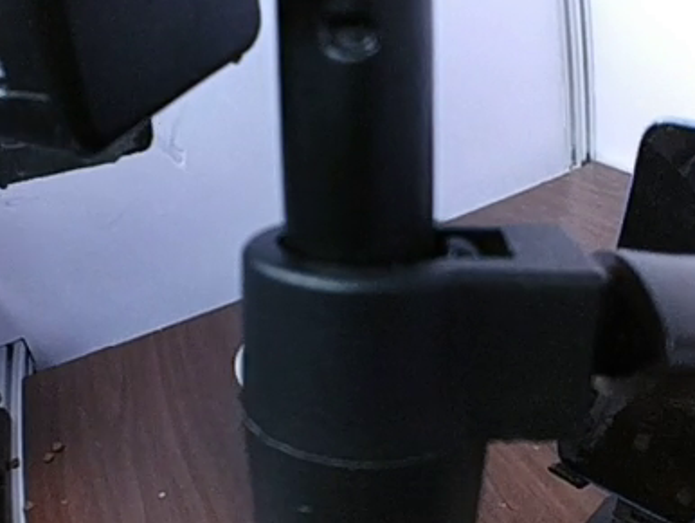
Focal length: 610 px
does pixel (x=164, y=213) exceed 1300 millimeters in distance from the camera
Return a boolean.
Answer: false
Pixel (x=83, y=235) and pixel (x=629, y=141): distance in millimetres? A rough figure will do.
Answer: 645 millimeters
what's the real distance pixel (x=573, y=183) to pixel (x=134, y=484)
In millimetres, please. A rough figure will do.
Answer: 571 millimeters
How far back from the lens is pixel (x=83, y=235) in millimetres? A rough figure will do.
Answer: 551 millimeters
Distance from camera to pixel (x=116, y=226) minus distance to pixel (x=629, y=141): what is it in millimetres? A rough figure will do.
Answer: -149 millimeters
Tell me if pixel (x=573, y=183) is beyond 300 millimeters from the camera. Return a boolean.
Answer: true
